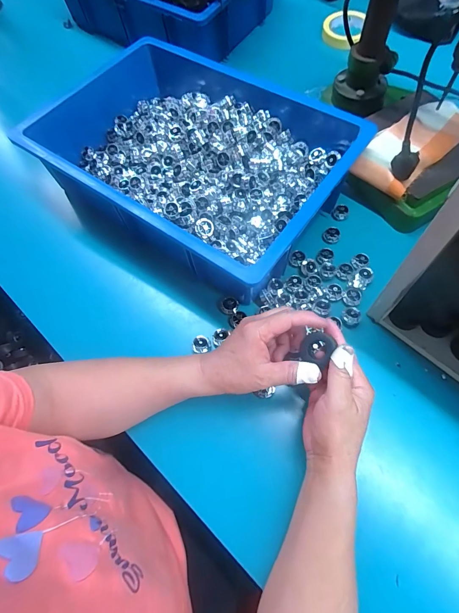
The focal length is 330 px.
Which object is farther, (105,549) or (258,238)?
(258,238)

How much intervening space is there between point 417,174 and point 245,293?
0.312 metres

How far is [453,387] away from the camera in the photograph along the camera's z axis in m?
0.403

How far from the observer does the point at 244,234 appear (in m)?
0.479

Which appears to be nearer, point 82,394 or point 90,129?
point 82,394

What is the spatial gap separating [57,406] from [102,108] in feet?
2.174

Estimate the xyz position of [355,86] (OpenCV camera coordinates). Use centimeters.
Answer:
(21.0, -36.6, 54.3)

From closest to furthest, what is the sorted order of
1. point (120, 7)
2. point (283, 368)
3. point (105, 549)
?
point (105, 549), point (283, 368), point (120, 7)

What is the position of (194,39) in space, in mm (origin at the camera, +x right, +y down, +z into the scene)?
(-70, -536, 656)

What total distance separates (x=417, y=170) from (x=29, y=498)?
59.7 centimetres

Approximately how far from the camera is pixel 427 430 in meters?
0.392

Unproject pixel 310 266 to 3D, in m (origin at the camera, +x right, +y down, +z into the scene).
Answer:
(0.116, -0.058, 0.469)

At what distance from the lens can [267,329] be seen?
1.100ft

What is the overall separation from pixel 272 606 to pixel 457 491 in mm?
237

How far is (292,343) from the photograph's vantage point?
1.229 feet

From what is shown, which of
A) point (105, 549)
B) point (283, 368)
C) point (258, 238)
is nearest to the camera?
point (105, 549)

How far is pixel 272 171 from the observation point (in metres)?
0.487

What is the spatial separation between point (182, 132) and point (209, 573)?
2.176 feet

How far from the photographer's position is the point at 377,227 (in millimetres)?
502

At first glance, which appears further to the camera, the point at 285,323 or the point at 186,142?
the point at 186,142

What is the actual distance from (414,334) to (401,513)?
207 mm

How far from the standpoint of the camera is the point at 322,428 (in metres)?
0.308

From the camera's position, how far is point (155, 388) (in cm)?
35.7
